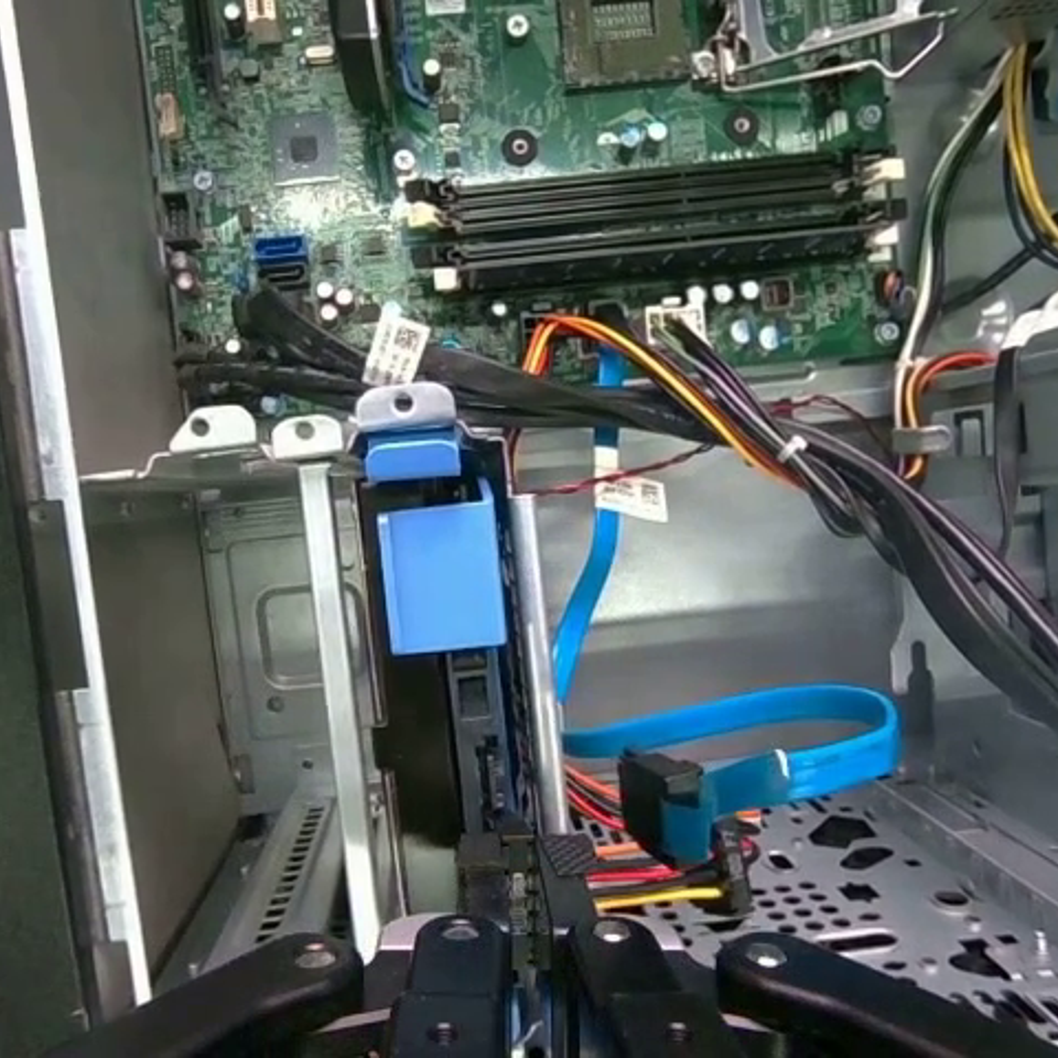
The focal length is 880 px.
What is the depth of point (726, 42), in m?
0.290
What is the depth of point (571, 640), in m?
0.250
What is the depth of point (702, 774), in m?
0.167
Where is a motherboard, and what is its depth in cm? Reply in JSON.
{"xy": [481, 166], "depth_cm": 29.3}
